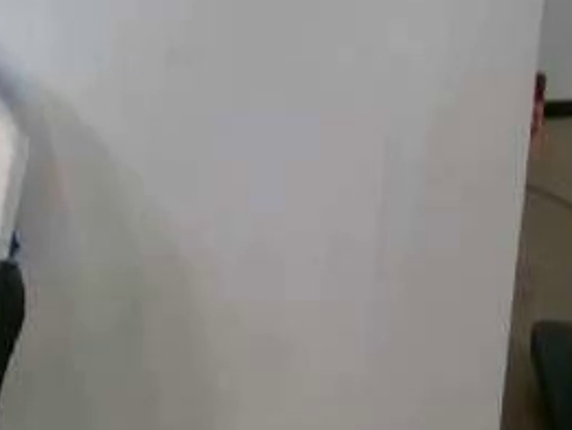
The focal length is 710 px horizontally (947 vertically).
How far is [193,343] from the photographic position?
1.831 ft

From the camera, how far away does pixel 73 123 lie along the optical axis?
1.657 feet

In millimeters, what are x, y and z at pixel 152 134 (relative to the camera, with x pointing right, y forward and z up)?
(-99, 518, 43)

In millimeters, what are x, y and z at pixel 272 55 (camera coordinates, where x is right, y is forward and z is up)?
(-11, 524, 86)

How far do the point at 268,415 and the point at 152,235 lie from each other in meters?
0.151

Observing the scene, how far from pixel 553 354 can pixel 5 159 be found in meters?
0.941

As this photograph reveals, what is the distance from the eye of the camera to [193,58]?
1.682 feet

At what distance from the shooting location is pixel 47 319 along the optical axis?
20.87 inches

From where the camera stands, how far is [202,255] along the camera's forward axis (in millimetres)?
545

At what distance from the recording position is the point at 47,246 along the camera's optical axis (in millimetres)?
518

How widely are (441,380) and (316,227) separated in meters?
0.156

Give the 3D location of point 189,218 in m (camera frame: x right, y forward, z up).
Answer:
(-0.074, 0.536, -0.002)

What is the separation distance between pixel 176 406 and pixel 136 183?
0.142 m

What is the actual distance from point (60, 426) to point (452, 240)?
33.4 centimetres

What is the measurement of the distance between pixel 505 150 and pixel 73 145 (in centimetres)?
33.3

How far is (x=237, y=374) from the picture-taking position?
1.874 feet

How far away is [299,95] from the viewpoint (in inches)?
21.03

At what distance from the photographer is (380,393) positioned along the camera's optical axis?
1.975ft
